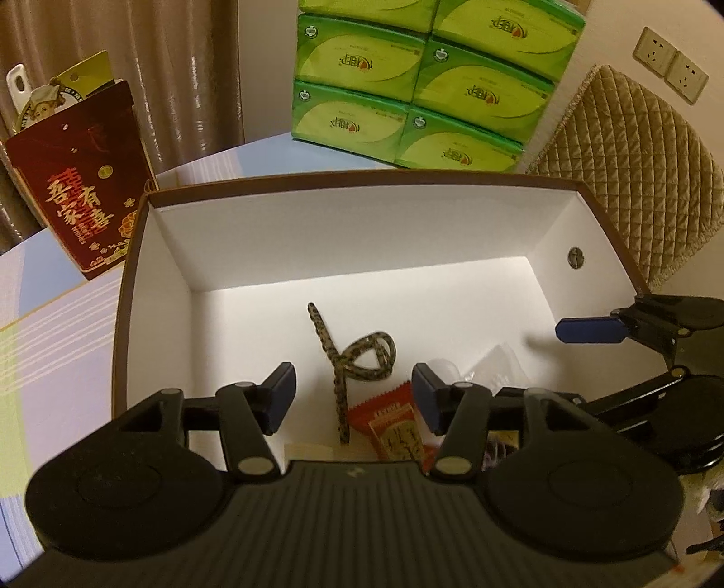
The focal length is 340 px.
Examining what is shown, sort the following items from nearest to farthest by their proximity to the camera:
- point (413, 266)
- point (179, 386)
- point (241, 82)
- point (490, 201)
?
point (179, 386), point (490, 201), point (413, 266), point (241, 82)

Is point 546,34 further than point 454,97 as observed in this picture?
No

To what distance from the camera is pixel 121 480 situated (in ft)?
0.155

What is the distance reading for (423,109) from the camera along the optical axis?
12.32 inches

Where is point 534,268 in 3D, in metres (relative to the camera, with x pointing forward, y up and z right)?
(0.326, 0.024, 0.189)

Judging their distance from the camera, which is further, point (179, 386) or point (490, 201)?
point (490, 201)

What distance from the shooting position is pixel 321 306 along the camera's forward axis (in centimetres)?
27.6

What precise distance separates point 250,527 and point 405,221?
0.742 feet

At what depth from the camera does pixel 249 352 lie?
249 millimetres

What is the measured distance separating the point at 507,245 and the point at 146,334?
1.018 ft

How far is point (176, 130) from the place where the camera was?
101.7cm

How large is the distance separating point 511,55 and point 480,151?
4.61 inches

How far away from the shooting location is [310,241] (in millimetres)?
242

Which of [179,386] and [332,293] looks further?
[332,293]

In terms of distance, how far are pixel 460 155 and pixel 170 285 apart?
0.312 m

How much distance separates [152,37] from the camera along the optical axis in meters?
0.675

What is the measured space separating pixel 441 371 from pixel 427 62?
28.6 cm

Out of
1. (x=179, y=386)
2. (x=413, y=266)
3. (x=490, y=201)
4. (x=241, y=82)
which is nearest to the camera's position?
(x=179, y=386)

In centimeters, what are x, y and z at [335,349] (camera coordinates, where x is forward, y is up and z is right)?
(25.2, -4.5, -1.7)

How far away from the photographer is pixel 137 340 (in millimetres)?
143

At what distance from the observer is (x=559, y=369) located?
27.6 centimetres

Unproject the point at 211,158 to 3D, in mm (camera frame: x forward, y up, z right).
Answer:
(354, 157, -173)

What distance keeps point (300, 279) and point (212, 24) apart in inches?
41.41
